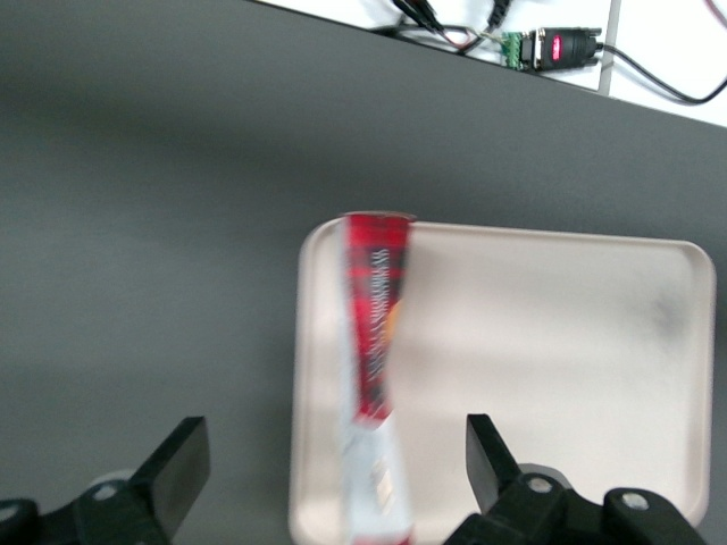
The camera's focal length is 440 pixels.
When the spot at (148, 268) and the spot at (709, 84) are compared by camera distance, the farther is the spot at (709, 84).
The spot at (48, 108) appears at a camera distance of 0.311 meters.
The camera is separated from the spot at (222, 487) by 0.333 meters.
